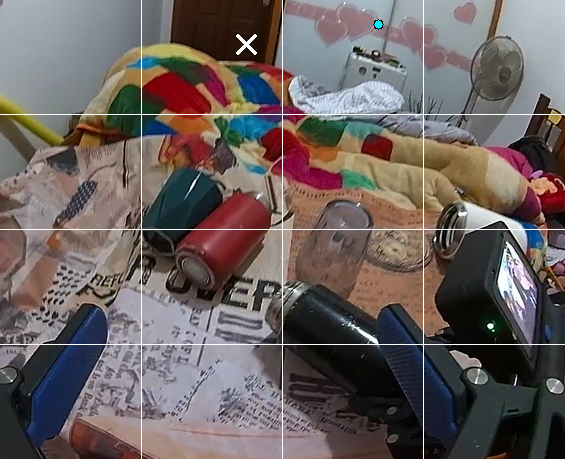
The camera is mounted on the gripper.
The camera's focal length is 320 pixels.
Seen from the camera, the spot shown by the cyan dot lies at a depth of 176.3 cm.
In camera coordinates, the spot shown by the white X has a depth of 242.0 cm.
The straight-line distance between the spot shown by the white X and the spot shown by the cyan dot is 117.5 cm.
